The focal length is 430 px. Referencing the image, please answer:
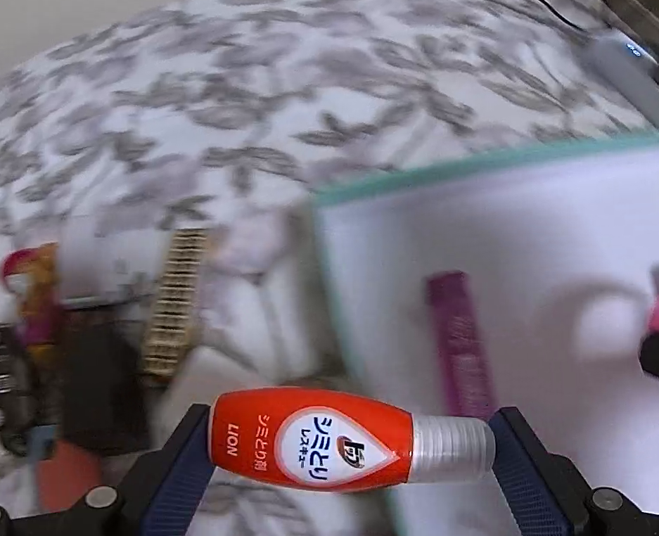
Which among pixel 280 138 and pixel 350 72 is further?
pixel 350 72

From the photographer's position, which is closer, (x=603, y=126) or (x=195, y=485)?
(x=195, y=485)

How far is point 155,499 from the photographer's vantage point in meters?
0.073

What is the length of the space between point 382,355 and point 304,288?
0.168 feet

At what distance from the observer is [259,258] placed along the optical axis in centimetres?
22.3

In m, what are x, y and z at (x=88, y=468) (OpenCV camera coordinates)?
(-0.114, 0.091, 0.163)

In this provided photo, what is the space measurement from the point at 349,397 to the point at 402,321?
96 mm

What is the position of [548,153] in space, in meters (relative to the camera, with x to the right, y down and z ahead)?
(0.122, -0.066, 0.216)

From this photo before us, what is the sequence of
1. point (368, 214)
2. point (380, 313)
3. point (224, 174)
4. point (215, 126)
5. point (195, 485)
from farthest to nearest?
1. point (215, 126)
2. point (224, 174)
3. point (368, 214)
4. point (380, 313)
5. point (195, 485)

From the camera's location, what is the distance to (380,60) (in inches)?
11.70

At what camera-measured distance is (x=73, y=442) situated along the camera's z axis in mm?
148

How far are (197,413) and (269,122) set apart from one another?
0.211 metres

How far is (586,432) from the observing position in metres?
0.163

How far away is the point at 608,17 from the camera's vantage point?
350 millimetres

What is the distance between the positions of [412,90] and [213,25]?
0.680ft

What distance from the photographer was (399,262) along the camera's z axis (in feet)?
0.699

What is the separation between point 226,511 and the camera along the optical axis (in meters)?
0.164
